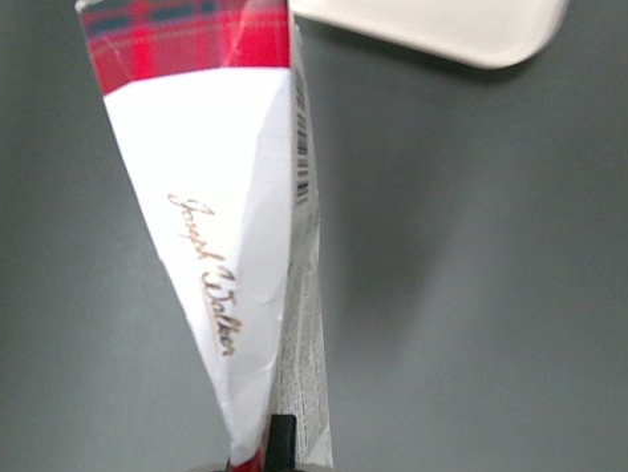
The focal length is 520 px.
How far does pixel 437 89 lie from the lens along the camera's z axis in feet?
1.12

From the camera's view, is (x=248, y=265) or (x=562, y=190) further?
(x=562, y=190)

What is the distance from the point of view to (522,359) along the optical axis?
1.233ft

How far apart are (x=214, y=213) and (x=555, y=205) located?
0.31 metres

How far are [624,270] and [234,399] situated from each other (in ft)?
1.14

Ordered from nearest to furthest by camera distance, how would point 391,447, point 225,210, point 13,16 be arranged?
point 225,210
point 13,16
point 391,447

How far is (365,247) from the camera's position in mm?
359

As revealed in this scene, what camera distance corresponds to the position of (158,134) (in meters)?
0.11

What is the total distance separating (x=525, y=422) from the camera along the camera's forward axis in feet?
1.26

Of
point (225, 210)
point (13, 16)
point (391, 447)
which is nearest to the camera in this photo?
point (225, 210)

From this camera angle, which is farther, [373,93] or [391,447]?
[391,447]

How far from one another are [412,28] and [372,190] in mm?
103

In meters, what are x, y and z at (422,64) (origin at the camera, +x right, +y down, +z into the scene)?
(0.070, -0.109, 0.340)

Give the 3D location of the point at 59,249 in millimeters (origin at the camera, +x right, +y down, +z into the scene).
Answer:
(-178, 9, 354)

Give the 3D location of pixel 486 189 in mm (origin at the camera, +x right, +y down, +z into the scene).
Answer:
(117, -31, 354)

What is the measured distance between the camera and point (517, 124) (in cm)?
34.7

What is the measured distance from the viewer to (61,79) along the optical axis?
0.34 meters

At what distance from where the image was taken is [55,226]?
1.154 feet

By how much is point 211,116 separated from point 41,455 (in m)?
0.38

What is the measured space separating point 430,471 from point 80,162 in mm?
342

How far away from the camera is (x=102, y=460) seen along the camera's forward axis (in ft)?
1.25

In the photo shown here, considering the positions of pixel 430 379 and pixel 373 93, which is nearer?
pixel 373 93

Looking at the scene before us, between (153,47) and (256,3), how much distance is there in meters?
0.02
